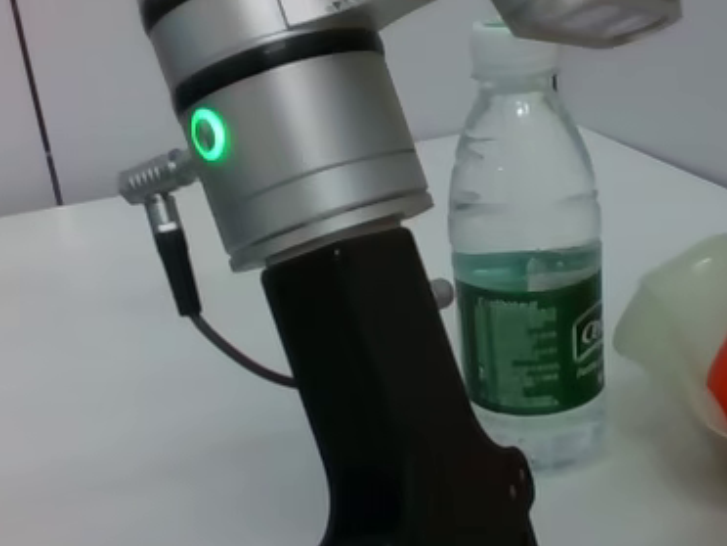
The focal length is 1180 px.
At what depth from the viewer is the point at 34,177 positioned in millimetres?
884

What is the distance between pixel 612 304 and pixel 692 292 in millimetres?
117

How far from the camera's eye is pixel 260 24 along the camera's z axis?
0.918 feet

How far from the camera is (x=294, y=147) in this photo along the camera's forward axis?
28.2cm

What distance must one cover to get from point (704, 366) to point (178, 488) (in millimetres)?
223

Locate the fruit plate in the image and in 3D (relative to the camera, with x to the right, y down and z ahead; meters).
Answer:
(677, 325), at (0.133, 0.022, 0.493)

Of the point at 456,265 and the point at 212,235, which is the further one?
the point at 212,235

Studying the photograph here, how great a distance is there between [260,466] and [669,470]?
0.17 meters

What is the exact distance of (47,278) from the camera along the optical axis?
2.451ft

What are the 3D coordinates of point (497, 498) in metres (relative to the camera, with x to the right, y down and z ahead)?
(0.034, 0.058, 0.300)

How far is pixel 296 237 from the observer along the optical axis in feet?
0.94

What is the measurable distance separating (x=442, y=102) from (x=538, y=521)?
56.1 cm

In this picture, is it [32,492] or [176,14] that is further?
[32,492]

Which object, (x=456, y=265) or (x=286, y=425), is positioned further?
(x=286, y=425)

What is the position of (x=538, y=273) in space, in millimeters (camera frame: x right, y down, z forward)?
(65, 0, 437)

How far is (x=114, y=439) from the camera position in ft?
1.78

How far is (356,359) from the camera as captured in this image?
0.29 meters

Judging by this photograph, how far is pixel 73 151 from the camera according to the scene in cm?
88.7
